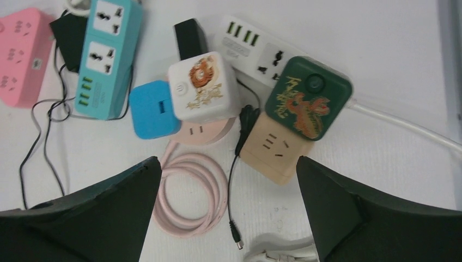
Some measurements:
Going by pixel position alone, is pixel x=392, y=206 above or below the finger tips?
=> below
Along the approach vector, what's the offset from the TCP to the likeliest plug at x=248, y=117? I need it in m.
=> 0.109
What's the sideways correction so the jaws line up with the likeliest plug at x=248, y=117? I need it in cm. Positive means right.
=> 2.2
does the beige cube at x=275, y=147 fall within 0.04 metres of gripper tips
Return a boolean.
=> false
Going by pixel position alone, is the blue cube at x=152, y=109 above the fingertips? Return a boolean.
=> true
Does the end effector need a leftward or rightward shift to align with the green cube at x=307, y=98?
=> right
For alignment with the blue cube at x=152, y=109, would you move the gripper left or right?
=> left
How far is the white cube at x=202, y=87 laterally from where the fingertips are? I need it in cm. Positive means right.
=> -2.5
